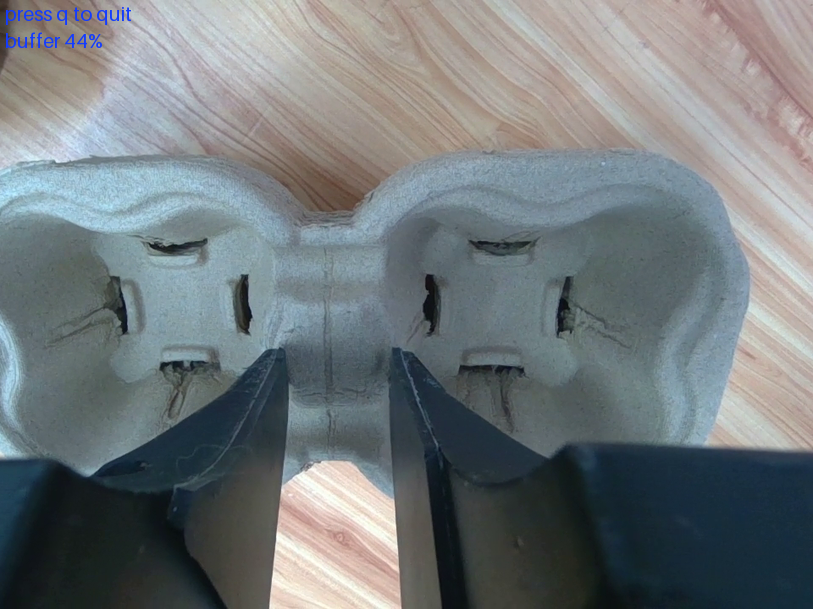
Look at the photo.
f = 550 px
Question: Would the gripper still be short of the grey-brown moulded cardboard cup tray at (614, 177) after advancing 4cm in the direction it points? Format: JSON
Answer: {"answer": false}

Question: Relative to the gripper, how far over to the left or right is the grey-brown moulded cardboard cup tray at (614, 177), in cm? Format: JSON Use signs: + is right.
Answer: {"right_cm": 6.9}

